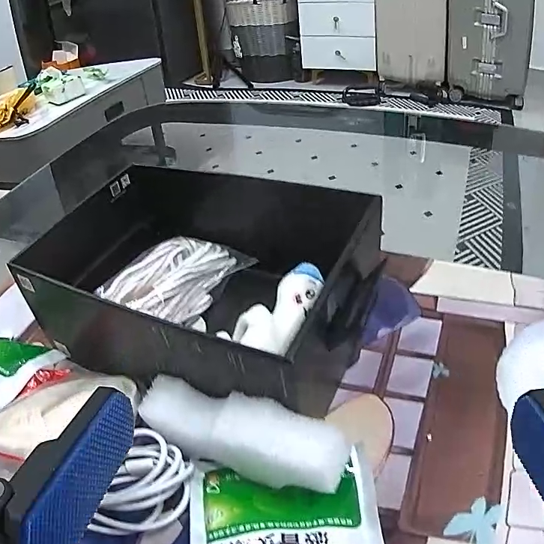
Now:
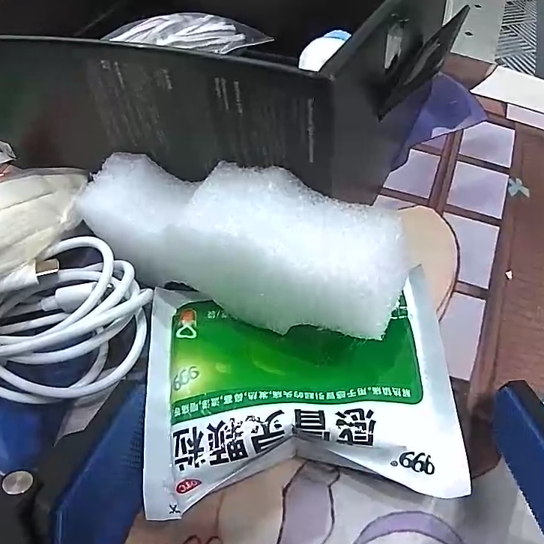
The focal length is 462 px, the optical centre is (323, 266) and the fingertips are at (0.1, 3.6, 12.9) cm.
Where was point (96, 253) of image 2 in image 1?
[152, 439]
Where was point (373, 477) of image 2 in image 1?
out of view
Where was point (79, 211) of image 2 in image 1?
[140, 414]
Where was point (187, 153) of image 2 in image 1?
[211, 381]
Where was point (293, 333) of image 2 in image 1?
[281, 489]
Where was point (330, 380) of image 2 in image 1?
[302, 515]
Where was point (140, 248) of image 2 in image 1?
[186, 441]
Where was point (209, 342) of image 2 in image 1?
[227, 494]
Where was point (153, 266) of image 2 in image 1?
[194, 451]
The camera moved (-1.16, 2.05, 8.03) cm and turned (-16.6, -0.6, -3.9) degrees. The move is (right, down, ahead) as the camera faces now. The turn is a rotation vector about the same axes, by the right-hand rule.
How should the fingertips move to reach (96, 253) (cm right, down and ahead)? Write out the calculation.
Match in image 1: (152, 439)
Lens distortion: too large to triangulate
Estimated depth ≈ 12.4 cm
Right of the camera ≈ -6.7 cm
Down from the camera ≈ -0.4 cm
Offset = (right, down, depth) - fingertips = (-6.7, -0.4, 12.4) - (0.1, 3.6, 12.9) = (-6.8, -4.0, -0.5) cm
Between the fingers? no
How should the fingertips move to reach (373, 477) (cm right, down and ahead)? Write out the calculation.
Match in image 1: out of view, so can't triangulate
Estimated depth ≈ 11.1 cm
Right of the camera ≈ 1.3 cm
Down from the camera ≈ 5.5 cm
Offset = (right, down, depth) - fingertips = (1.3, 5.5, 11.1) - (0.1, 3.6, 12.9) = (1.2, 1.9, -1.8) cm
Between the fingers? maybe
